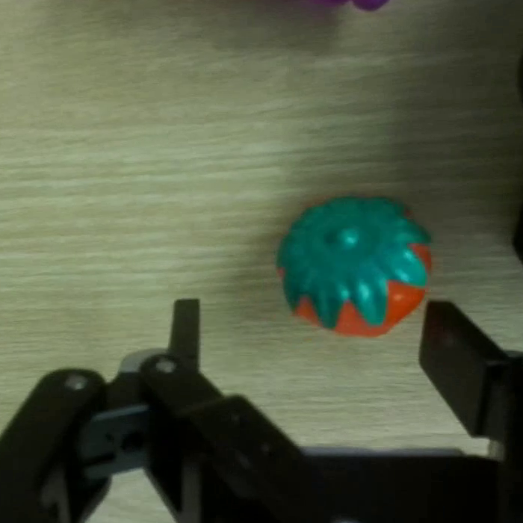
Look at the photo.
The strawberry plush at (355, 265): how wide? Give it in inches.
1.9 in
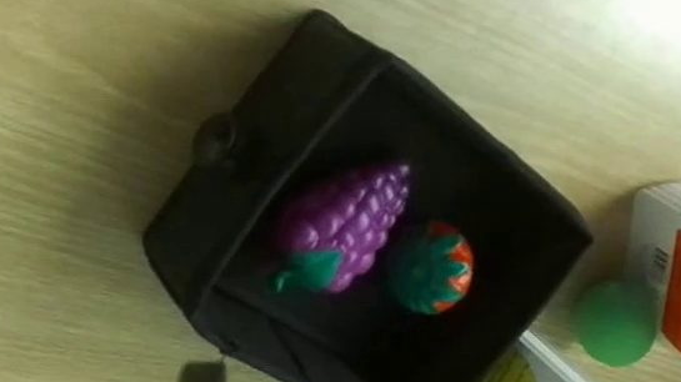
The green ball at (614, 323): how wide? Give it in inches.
2.0 in
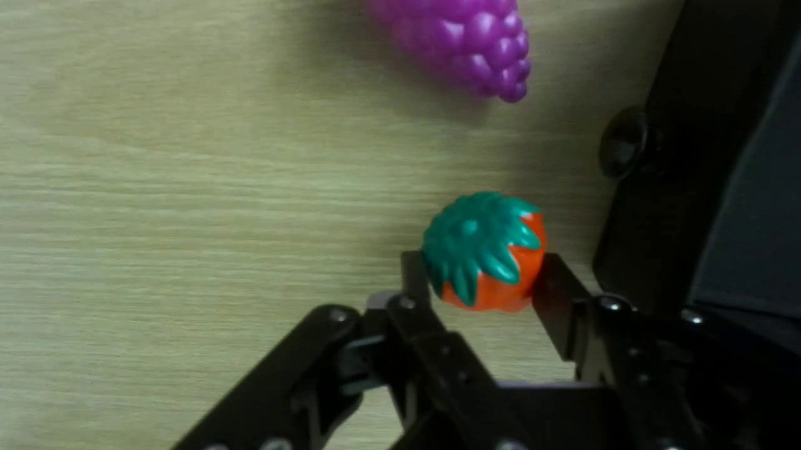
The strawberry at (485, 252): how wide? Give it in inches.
1.6 in
